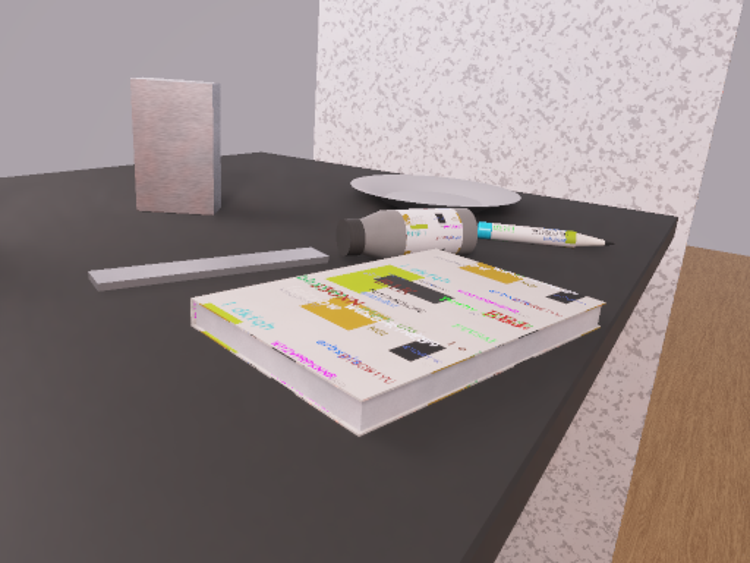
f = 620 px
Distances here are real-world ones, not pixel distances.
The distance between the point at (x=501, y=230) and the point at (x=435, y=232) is 12 centimetres.
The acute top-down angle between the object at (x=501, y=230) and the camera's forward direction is 83 degrees.
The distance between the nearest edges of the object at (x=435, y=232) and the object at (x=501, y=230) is 5 centimetres.
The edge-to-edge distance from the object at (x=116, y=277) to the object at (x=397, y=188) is 19 centimetres.
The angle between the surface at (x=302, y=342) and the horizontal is 0 degrees.
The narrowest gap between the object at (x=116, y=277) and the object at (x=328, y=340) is 6 centimetres.
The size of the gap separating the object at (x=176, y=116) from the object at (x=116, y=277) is 16 centimetres.
